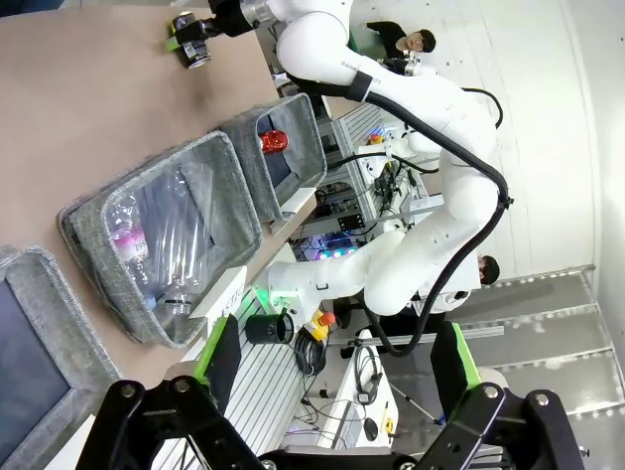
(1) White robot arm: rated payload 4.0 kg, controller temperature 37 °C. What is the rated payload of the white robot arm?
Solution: 4.0 kg
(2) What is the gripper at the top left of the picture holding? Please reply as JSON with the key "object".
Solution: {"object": "dark can"}
(3) Say the depth of the spot at (125, 245). (Unit: millimeters)
Solution: about 468 millimeters
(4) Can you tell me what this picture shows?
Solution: A white robot arm works at a brownish table with grey fabric bins holding bottles and a can, with other equipment and people in the background, all seen sideways past a gripper's black and green fingers.
(5) Where along the depth axis is the spot at (309, 170), counting from the camera (millimeters)?
Solution: about 943 millimeters
(6) Give the range difference of the spot at (567, 32) relative to the shiny red can at (275, 143). (Unit: millimeters)
Solution: about 1275 millimeters
(7) Pick the nearer of the spot at (323, 311) and the spot at (561, 242).
Solution: the spot at (323, 311)
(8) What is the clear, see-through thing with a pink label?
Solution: It is a plastic bottle.
